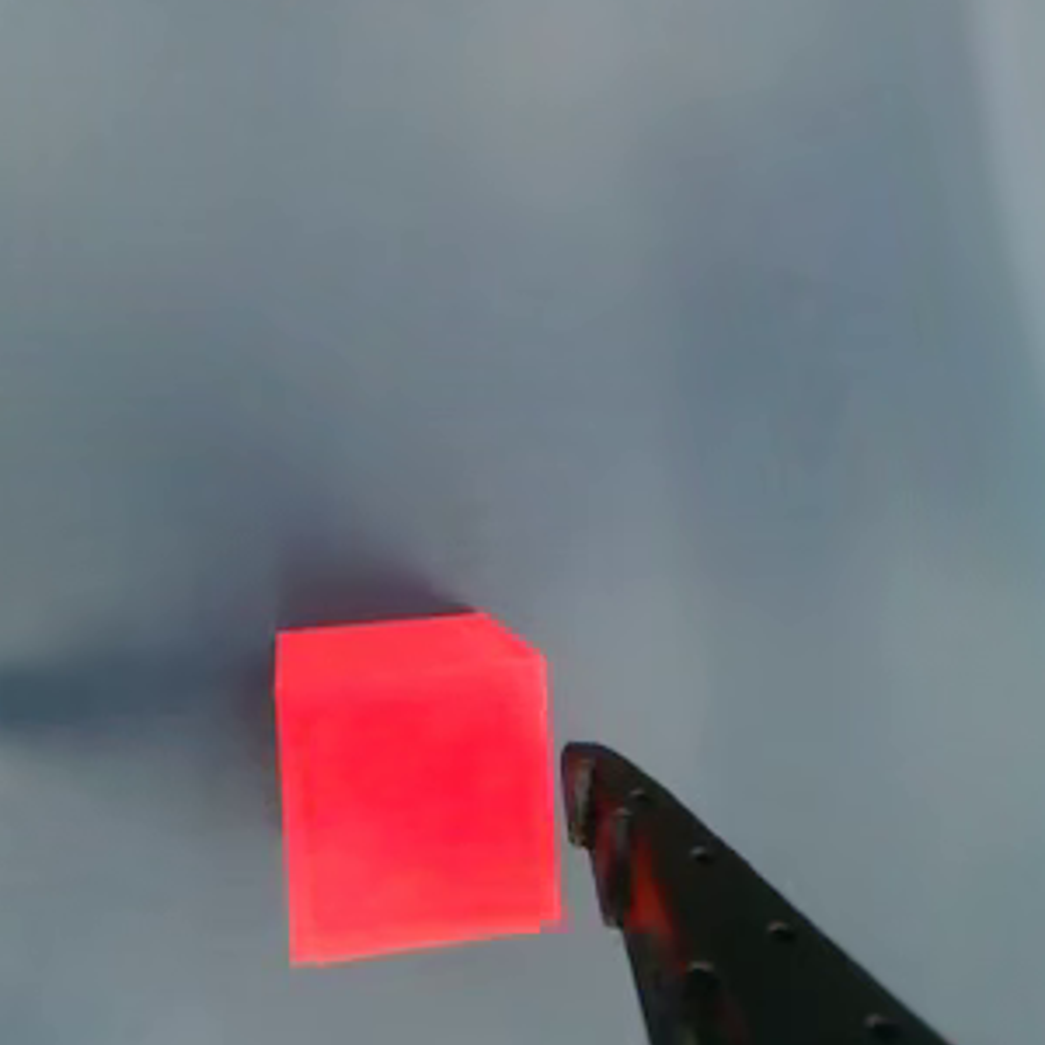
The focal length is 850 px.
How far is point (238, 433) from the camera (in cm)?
14.9
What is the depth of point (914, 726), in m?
0.166
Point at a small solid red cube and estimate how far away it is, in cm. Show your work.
Location: (416, 729)
Opposite edges: (283, 796), (551, 777)
Size in pixels = sqrt((551 - 283)^2 + (796 - 777)^2) = 269 px
True size ≈ 3.5 cm
Distance from the camera = focal length * true size / size in pixels = 850 * 3.5 / 269 = 11.1 cm
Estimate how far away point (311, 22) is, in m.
0.150
